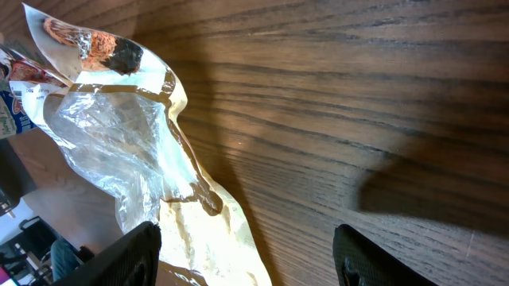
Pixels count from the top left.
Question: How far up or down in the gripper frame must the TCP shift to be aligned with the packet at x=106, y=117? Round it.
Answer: Measured in the wrist cam image, the packet at x=106, y=117's vertical distance from the end effector's aim line is 3 cm up.

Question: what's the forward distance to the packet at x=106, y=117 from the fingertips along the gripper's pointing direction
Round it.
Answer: The remaining forward travel before the fingers are even with the packet at x=106, y=117 is 4 cm.

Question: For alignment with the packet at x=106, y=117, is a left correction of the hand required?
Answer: yep

